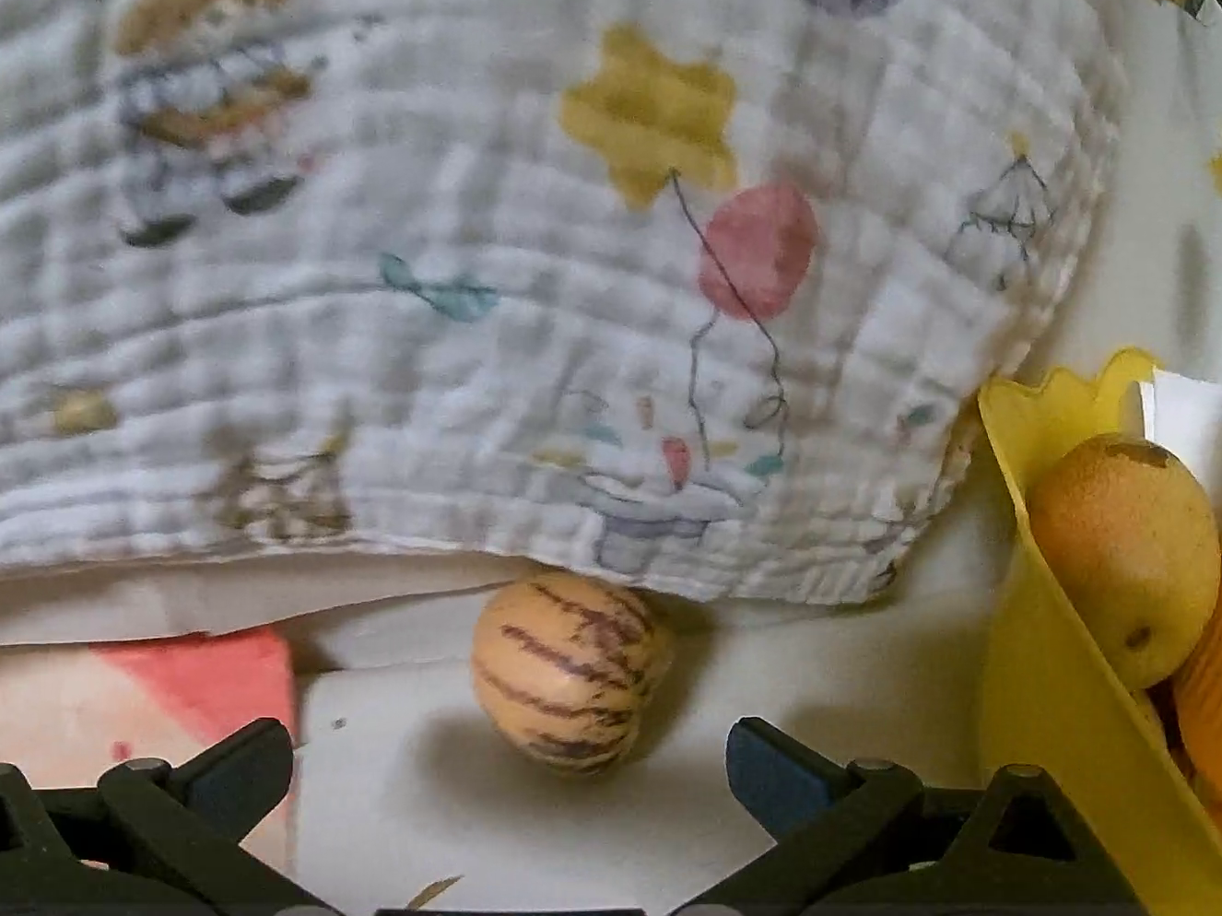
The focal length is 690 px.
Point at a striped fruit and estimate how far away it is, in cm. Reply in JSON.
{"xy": [570, 657], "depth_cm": 16.2}
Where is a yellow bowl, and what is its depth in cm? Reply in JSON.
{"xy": [1056, 707], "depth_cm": 10.4}
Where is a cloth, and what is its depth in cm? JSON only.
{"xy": [611, 250], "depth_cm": 10.8}
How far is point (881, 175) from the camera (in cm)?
9.6
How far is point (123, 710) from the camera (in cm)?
19.8
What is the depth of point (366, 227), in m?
0.106
